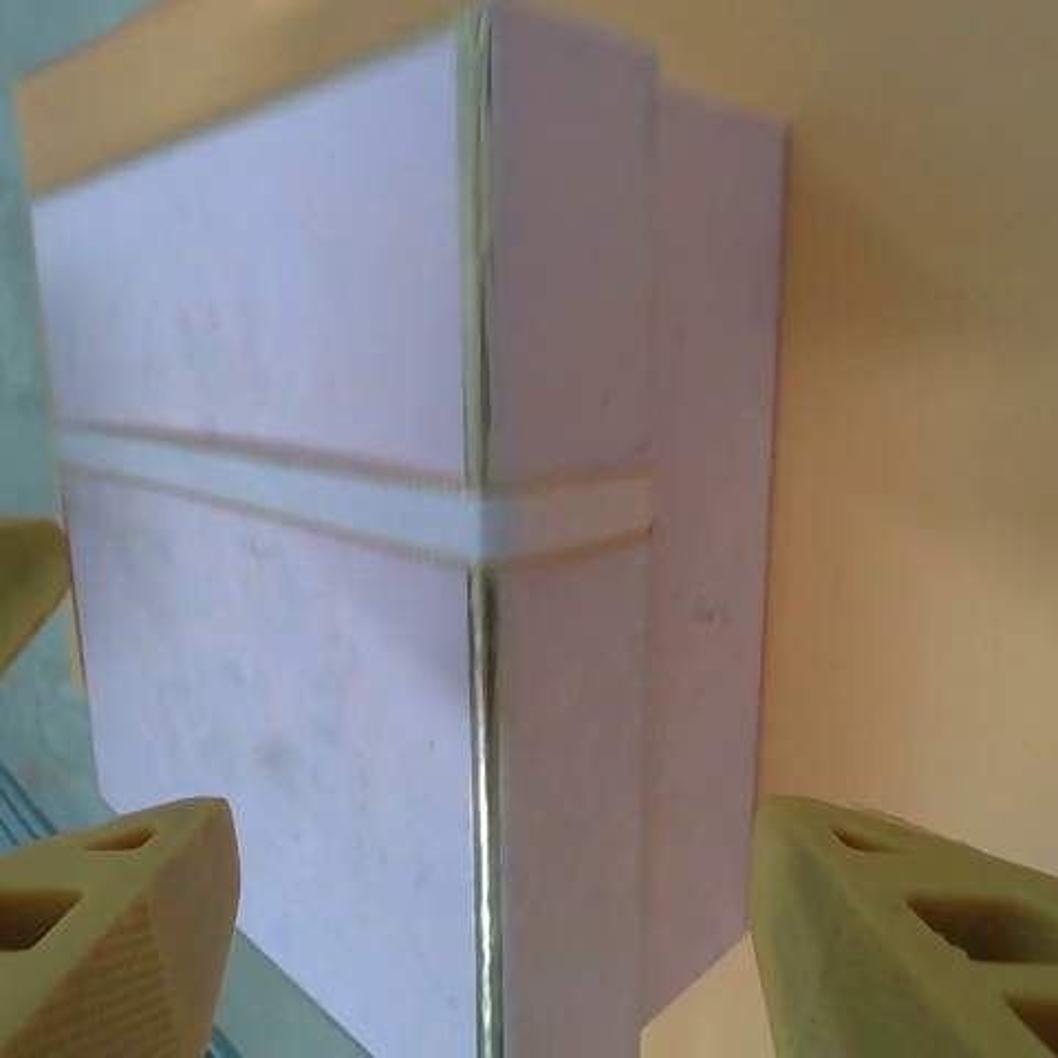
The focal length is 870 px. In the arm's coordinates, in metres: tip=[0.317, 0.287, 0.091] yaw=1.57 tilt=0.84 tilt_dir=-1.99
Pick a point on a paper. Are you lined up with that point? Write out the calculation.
Paper: pixel (979, 441)
Spot straight below the gripper: (822, 674)
Error right in the picture ≈ 0.022 m
Error up in the picture ≈ 0.040 m
Picture right, in the arm's axes = (cos(yaw), sin(yaw)) = (cos(1.57), sin(1.57)) = (0.001, 1.000)
Picture up, in the arm's axes = (-sin(yaw), cos(yaw)) = (-1.000, 0.001)
Move = error right · picture right + error up · picture up = 0.022 · (0.001, 1.000) + 0.040 · (-1.000, 0.001) = (-0.040, 0.022) m
Target = tip + move = (0.317, 0.287) + (-0.040, 0.022) = (0.277, 0.309) m
Length of the move = √((-0.040)² + 0.022²) = 0.046 m
Lined up (within 0.02 m)? 0.046 ≥ 0.02, so no
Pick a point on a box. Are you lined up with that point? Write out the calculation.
Box: pixel (276, 355)
Spot straight below the gripper: (822, 674)
Error right in the picture ≈ -0.051 m
Error up in the picture ≈ 0.052 m
Picture right, in the arm's axes = (cos(yaw), sin(yaw)) = (cos(1.57), sin(1.57)) = (0.001, 1.000)
Picture up, in the arm's axes = (-sin(yaw), cos(yaw)) = (-1.000, 0.001)
Move = error right · picture right + error up · picture up = -0.051 · (0.001, 1.000) + 0.052 · (-1.000, 0.001) = (-0.052, -0.051) m
Target = tip + move = (0.317, 0.287) + (-0.052, -0.051) = (0.265, 0.236) m
Length of the move = √((-0.052)² + (-0.051)²) = 0.073 m
Lined up (within 0.02 m)? 0.073 ≥ 0.02, so no
